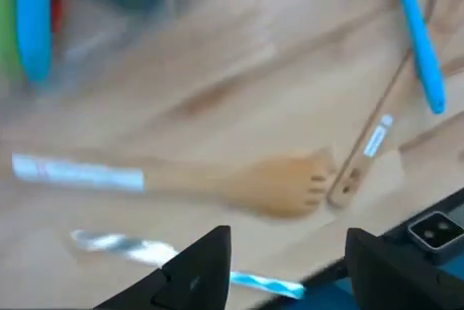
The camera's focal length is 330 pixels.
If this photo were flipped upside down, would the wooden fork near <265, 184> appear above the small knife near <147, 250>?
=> no
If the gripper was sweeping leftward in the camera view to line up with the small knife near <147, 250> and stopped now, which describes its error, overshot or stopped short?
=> stopped short
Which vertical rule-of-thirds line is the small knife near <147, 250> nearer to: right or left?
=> left
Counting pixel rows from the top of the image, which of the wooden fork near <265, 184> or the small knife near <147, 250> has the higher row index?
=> the small knife
